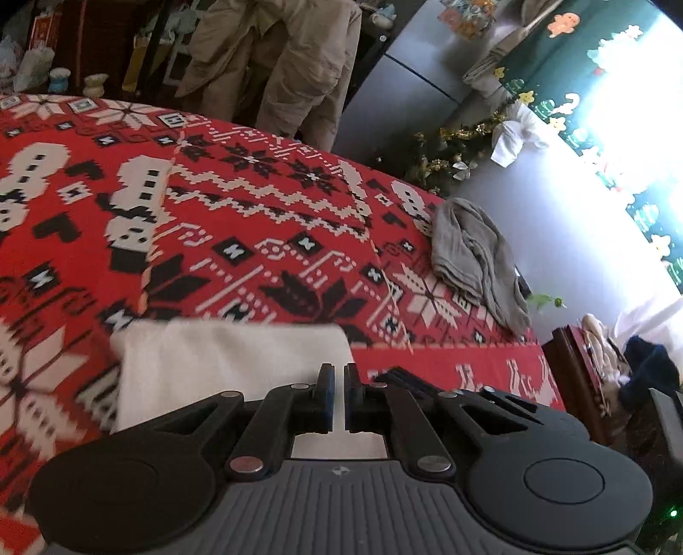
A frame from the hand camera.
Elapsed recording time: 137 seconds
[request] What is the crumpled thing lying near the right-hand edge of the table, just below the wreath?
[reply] A grey cloth
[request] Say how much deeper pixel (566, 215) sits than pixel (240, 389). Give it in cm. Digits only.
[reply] 79.2
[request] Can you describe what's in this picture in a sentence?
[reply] A black robotic gripper reaches over a table spread with a red, winter-patterned cloth holding a folded white cloth and a crumpled grey one, with a person in tan clothing and festive decorations in the background.
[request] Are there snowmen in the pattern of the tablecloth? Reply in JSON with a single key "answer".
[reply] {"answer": "yes"}
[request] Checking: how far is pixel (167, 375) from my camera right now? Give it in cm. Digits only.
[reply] 12.2
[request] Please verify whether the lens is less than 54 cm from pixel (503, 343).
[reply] yes
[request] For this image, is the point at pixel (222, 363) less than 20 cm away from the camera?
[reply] yes
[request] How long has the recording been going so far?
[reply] The recording has been going for 137 seconds.
